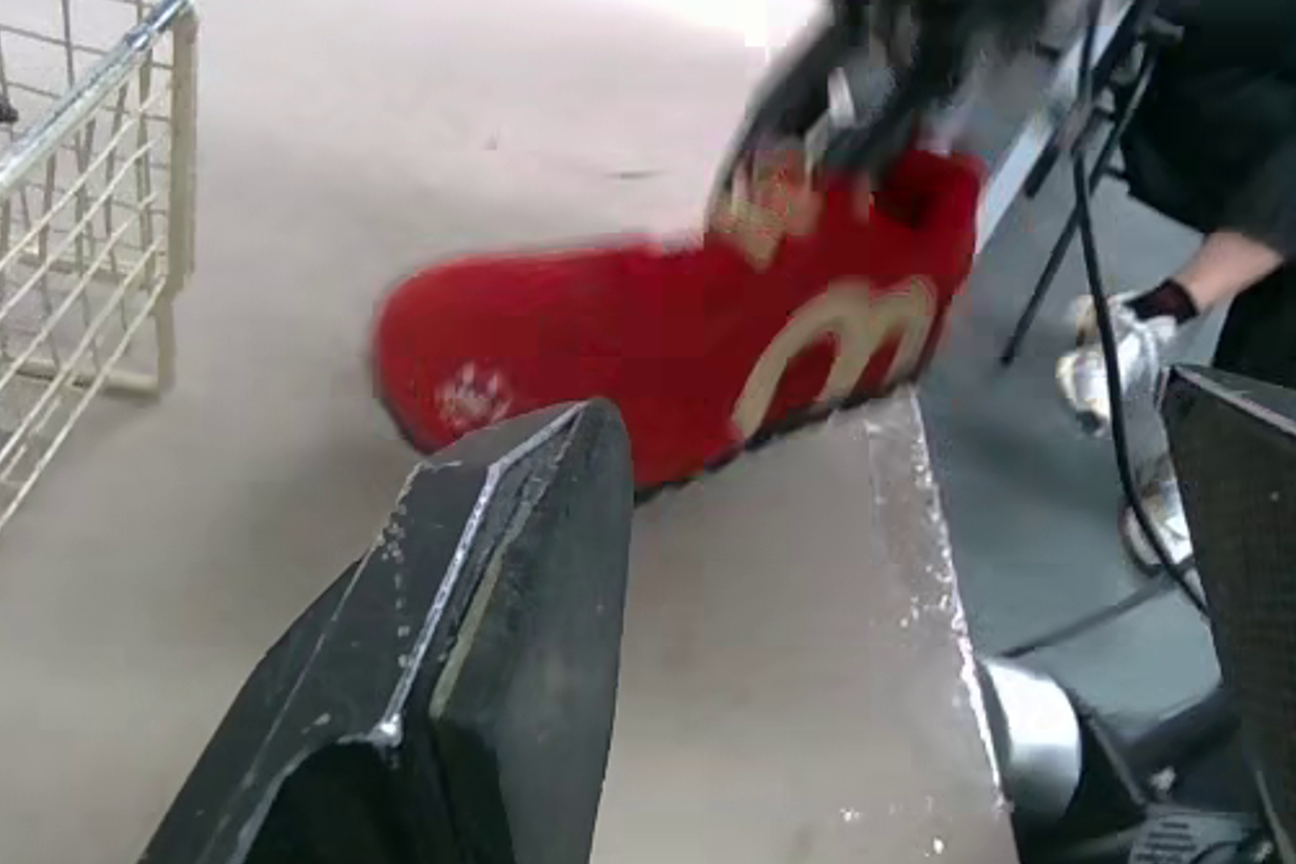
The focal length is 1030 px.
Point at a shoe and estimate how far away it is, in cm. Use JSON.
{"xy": [725, 342], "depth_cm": 23.2}
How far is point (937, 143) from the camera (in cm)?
23.6
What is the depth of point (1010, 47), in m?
0.221
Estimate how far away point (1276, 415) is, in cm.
8.2
